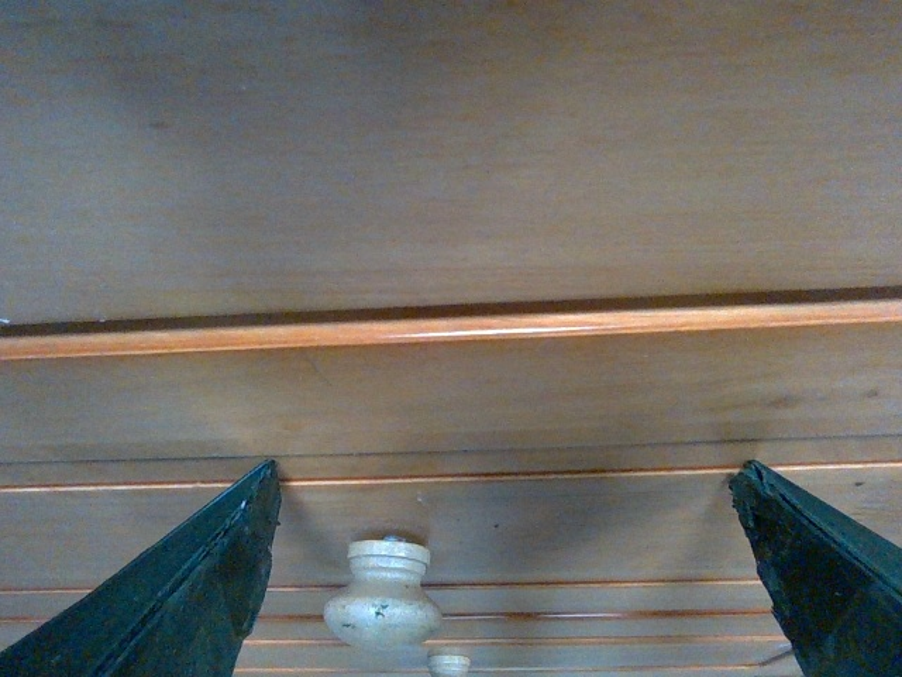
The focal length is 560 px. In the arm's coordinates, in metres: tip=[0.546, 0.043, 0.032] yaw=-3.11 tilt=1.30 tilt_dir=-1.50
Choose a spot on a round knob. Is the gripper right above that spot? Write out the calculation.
Round knob: at (382, 600)
Where the gripper would land: (495, 471)
Gap right in the image ≈ -0.024 m
Gap up in the image ≈ -0.012 m
Image right, in the arm's axes = (cos(yaw), sin(yaw)) = (cos(-3.11), sin(-3.11)) = (-1.000, -0.032)
Image up, in the arm's axes = (-sin(yaw), cos(yaw)) = (0.032, -1.000)
Move = gap right × image right + gap up × image up = -0.024 × (-1.000, -0.032) + (-0.012) × (0.032, -1.000) = (0.024, 0.013) m
New position = tip + move = (0.546, 0.043) + (0.024, 0.013) = (0.570, 0.056) m
Length of the move = √(0.024² + 0.013²) = 0.027 m
Lined up (within 0.02 m)? 0.027 ≥ 0.02, so no
